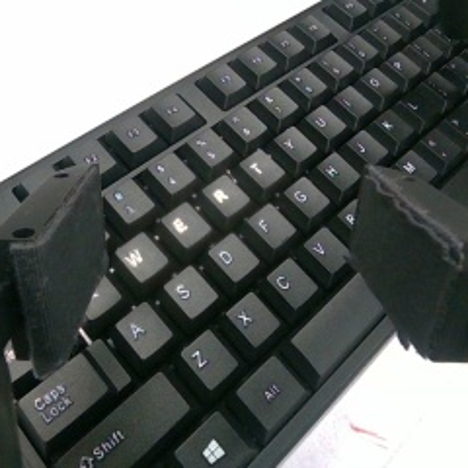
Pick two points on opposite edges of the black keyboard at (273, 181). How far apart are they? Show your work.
Real size ≈ 13.1 cm
Edge pixels: (206, 65), (373, 353)
Size in the image = √((373 − 206)² + (353 − 65)²) = 333 px
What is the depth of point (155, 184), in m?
0.15
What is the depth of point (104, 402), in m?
0.12
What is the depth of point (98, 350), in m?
0.12
